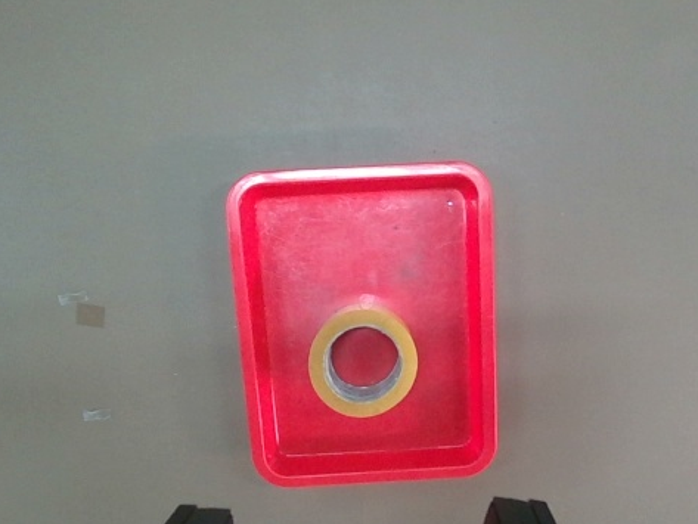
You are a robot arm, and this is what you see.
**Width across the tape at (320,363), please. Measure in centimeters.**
11.0 centimeters.

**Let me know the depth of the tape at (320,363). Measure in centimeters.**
58.0 centimeters.

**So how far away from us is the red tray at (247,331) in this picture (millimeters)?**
590 millimeters.

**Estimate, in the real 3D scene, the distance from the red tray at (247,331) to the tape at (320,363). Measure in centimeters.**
8.5 centimeters.

